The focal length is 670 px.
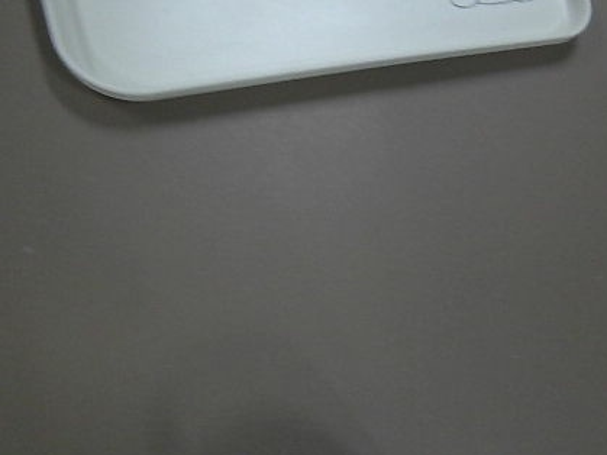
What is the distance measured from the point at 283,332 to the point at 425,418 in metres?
0.071

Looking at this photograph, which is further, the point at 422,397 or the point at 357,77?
the point at 357,77

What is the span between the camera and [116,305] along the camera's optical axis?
278 mm

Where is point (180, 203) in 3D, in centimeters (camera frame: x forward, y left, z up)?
(30.0, 5.4, 1.1)

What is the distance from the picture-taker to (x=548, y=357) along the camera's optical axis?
31.4cm

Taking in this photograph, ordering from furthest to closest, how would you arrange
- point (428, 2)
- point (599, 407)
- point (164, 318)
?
point (428, 2) → point (599, 407) → point (164, 318)

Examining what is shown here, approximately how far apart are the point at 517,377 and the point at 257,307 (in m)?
0.124

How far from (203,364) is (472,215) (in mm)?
150

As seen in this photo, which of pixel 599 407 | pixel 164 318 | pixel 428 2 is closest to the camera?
pixel 164 318

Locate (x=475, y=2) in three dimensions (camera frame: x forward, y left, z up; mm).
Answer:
(385, -101, 132)

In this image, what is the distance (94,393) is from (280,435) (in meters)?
0.073

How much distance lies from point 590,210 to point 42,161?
27.0 centimetres

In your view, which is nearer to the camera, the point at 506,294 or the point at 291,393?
the point at 291,393

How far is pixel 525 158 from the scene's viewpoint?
353mm

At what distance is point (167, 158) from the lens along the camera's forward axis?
306mm

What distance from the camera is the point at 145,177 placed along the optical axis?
0.985ft

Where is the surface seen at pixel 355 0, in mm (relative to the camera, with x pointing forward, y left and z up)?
(364, -28, 124)

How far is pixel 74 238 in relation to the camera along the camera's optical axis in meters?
0.284

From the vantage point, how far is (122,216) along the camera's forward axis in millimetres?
292

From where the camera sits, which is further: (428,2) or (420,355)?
(428,2)

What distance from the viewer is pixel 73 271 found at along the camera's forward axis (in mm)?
279

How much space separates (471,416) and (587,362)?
69mm

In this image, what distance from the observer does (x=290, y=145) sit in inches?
12.72
